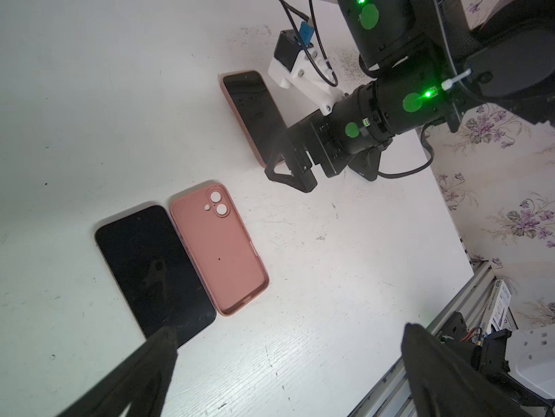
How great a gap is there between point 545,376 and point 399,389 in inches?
7.51

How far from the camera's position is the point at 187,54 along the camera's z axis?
0.358 metres

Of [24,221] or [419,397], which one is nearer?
[419,397]

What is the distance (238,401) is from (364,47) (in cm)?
37.5

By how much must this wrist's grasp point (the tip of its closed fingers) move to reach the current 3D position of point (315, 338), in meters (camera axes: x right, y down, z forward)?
(0.051, 0.128, 0.245)

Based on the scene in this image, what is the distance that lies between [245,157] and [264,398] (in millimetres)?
303

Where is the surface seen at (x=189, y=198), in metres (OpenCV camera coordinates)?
(-0.112, -0.012, 0.308)

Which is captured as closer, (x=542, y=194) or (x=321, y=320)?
(x=321, y=320)

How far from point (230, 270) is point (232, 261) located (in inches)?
0.43

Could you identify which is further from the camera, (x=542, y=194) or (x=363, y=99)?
(x=542, y=194)

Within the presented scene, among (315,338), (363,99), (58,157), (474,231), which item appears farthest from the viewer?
(474,231)

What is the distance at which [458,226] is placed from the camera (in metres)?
0.647

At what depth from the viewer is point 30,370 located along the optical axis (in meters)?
0.223

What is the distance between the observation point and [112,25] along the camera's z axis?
321 mm

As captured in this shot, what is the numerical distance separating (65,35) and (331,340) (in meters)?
0.511

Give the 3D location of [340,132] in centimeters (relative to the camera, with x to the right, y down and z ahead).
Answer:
(7.0, -7.8, 25.1)

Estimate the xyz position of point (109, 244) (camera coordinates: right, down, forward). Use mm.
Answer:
(-178, 36, 262)

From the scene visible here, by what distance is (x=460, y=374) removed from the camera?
0.065m

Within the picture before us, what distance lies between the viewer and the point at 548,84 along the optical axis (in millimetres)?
133

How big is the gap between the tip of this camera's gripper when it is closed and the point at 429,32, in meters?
0.212

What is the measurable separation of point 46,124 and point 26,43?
9.4cm

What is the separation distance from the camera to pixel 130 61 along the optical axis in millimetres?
320

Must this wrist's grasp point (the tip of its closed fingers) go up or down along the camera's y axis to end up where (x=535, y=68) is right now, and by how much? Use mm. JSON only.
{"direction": "up", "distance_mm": 130}

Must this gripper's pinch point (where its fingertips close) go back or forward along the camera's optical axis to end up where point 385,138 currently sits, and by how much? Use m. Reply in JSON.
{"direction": "forward", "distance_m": 0.134}

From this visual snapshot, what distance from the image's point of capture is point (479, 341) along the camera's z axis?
45.3 centimetres

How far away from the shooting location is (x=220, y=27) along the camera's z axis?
395 mm

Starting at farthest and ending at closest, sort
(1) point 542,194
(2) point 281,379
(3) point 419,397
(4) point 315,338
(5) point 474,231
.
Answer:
(5) point 474,231, (1) point 542,194, (4) point 315,338, (2) point 281,379, (3) point 419,397
